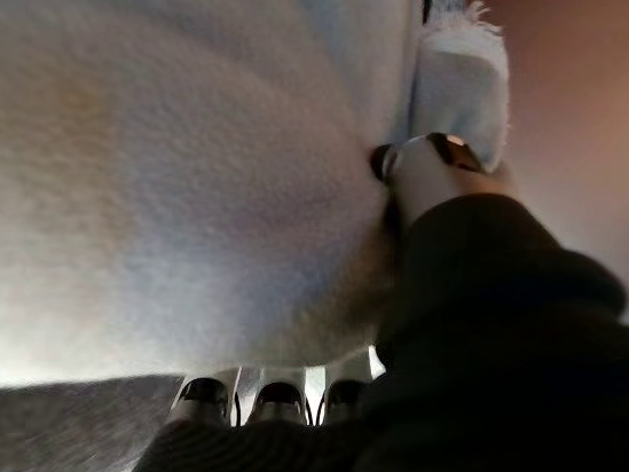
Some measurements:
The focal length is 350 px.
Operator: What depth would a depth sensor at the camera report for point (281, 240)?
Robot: 70 mm
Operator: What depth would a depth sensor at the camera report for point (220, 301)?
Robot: 66 mm
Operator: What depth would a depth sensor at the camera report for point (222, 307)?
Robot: 67 mm
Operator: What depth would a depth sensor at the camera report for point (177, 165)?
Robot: 61 mm
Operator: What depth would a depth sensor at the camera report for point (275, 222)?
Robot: 69 mm
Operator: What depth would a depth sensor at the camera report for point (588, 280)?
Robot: 47 mm
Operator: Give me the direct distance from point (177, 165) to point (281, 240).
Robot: 23 mm
